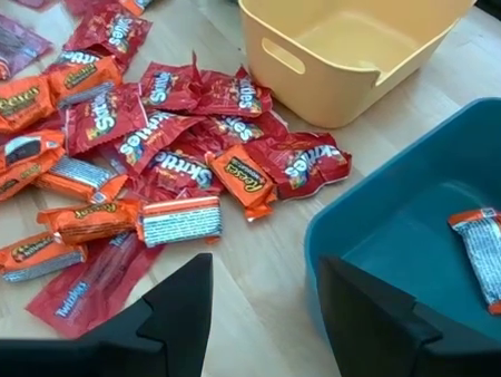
Should a person facing the camera turn right to look at the orange bin at [334, 49]? Answer: no
Suppose the image were accidentally flipped left-to-right. On which side of centre would the orange bin at [334, 49] then be, left or right? Answer: left
